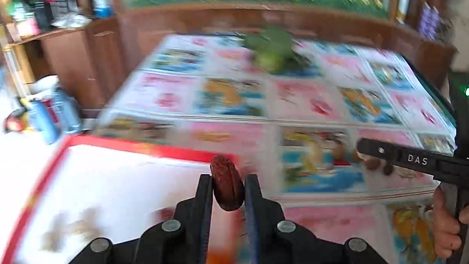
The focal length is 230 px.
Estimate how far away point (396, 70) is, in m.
0.523
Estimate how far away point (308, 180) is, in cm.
28.3
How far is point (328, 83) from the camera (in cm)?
46.5
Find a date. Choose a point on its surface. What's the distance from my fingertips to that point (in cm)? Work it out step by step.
Where the fingertips would meet: pixel (225, 184), depth ≈ 13.1 cm
Date: pixel (227, 186), depth ≈ 11.5 cm
Forward = object depth − fingertip depth = 11.5 − 13.1 = -1.6 cm
Right of the fingertips ≈ 0.1 cm
Down from the fingertips ≈ -0.3 cm
Distance = √(forward² + right² + down²) = √((-1.6)² + 0.1² + (-0.3)²) = 1.6 cm
